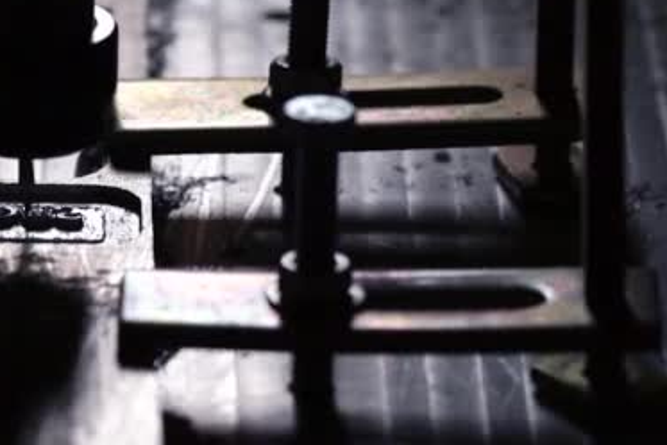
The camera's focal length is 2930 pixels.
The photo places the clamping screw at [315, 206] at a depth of 36 centimeters.
